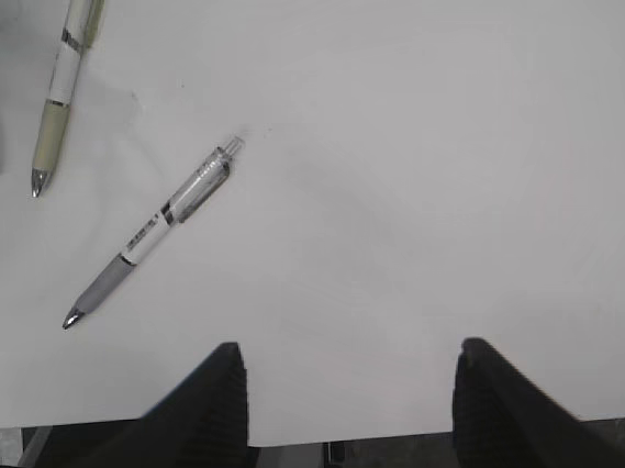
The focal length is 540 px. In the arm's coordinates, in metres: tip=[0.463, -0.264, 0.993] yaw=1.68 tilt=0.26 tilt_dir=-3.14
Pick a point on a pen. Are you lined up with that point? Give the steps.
Pen: pixel (211, 175)
Going straight down, the gripper lands at: (332, 226)
Offset right in the image ≈ -0.069 m
Offset up in the image ≈ 0.031 m
Image right, in the arm's axes = (cos(yaw), sin(yaw)) = (cos(1.68), sin(1.68)) = (-0.109, 0.994)
Image up, in the arm's axes = (-sin(yaw), cos(yaw)) = (-0.994, -0.109)
Move = offset right * image right + offset up * image up = -0.069 * (-0.109, 0.994) + 0.031 * (-0.994, -0.109) = (-0.023, -0.072) m
New position = tip + move = (0.463, -0.264) + (-0.023, -0.072) = (0.440, -0.336) m
Distance to move = sqrt((-0.023)^2 + (-0.072)^2) = 0.076 m
Lined up (within 0.02 m)? 0.076 >= 0.02, so no
